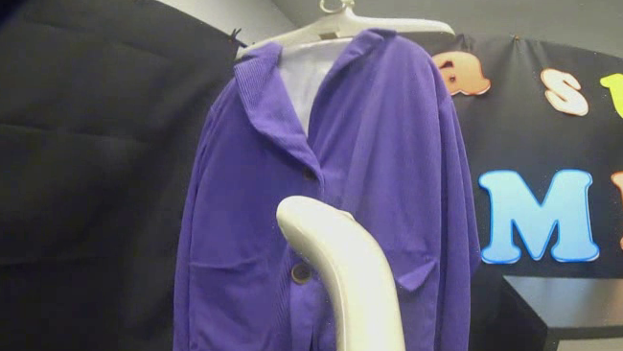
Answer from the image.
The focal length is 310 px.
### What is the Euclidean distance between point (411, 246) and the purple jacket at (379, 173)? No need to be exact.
10 cm

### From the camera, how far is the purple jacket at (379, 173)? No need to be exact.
34 cm

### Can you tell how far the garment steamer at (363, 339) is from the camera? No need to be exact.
10 cm

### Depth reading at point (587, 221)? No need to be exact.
63 cm

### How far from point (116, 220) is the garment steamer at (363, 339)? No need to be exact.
90 cm

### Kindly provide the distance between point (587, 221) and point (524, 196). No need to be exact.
22 cm

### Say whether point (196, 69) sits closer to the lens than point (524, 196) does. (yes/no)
no

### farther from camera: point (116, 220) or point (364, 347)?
point (116, 220)

